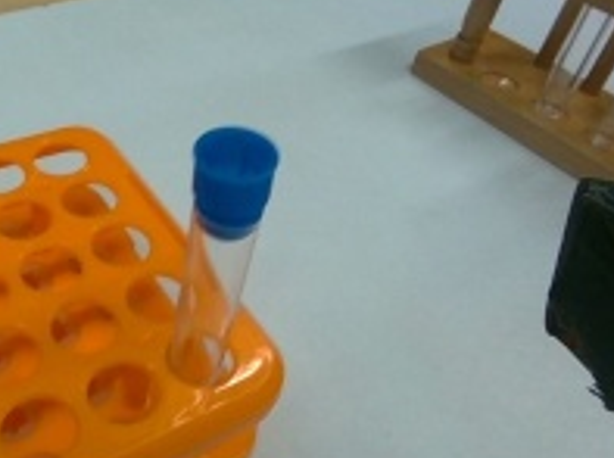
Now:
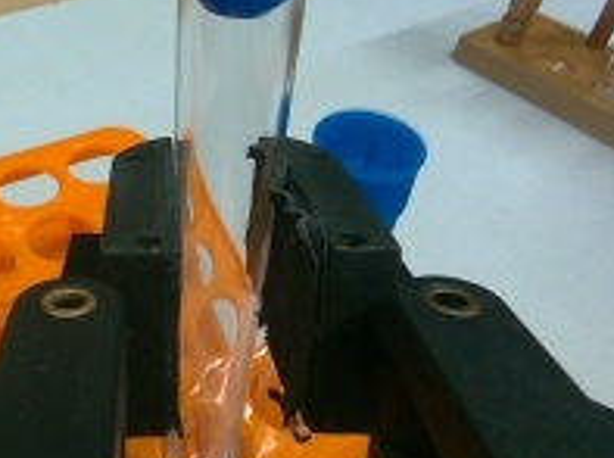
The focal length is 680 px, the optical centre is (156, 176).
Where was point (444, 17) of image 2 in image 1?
[411, 31]
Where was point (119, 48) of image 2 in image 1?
[101, 50]
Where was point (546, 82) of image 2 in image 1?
[492, 97]
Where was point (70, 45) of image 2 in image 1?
[55, 46]
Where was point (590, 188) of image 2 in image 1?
[518, 196]
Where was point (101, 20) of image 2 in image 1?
[86, 23]
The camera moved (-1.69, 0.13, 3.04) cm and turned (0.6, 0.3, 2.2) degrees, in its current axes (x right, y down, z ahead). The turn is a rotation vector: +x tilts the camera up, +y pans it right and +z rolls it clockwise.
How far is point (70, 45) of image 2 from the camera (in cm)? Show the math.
Match in image 1: (55, 46)
Lens distortion: small
Corrected for the turn = (55, 46) rotated by (-0.6, -0.3, -2.2) degrees = (47, 57)
Disparity in x = 47 - 70 = -23 px
Pixels from centre = 47 - 156 = -109 px
Depth = (focal length * move right - pixels from centre * move ahead) / disparity = (680 * (-1.69) - (-109) * 3.04) / (-23) = (-1149.2 - (-331.36)) / (-23) = -817.84 / (-23) = 35.6 cm
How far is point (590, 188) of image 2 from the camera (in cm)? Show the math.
Match in image 1: (518, 196)
Lens distortion: small
Corrected for the turn = (518, 196) rotated by (-0.6, -0.3, -2.2) degrees = (514, 189)
Disparity in x = 514 - 590 = -76 px
Pixels from centre = 514 - 156 = 358 px
Depth = (focal length * move right - pixels from centre * move ahead) / disparity = (680 * (-1.69) - 358 * 3.04) / (-76) = (-1149.2 - 1088.32) / (-76) = -2237.52 / (-76) = 29.4 cm
